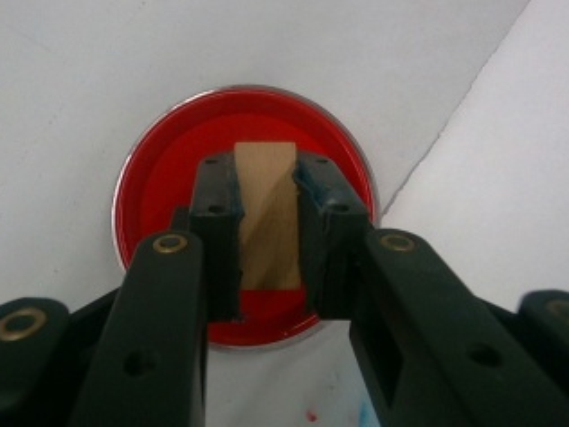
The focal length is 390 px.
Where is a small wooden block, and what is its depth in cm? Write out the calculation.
Position in the image: (265, 161)
Opposite edges: (265, 142), (269, 288)
Size in pixels = √((269 - 265)² + (288 - 142)²) = 146 px
True size ≈ 3.8 cm
Depth = focal length × true size / size in pixels = 390 × 3.8 / 146 = 10.2 cm
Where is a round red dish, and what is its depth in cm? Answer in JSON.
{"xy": [242, 114], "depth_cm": 11.9}
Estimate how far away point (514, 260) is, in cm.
11.8
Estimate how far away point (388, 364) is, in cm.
7.2
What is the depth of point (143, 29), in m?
0.138
